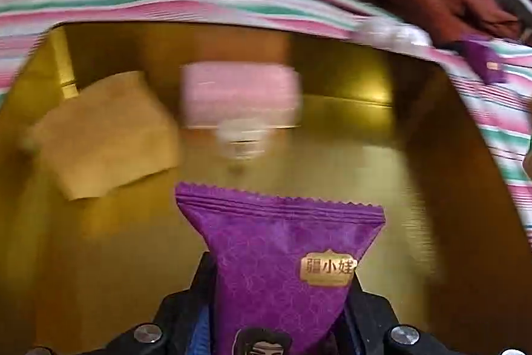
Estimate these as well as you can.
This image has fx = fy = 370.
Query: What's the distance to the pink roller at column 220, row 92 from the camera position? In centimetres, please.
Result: Around 20.9 cm
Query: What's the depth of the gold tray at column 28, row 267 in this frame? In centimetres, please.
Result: Around 15.6 cm
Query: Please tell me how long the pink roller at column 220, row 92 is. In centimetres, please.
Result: Around 6.9 cm
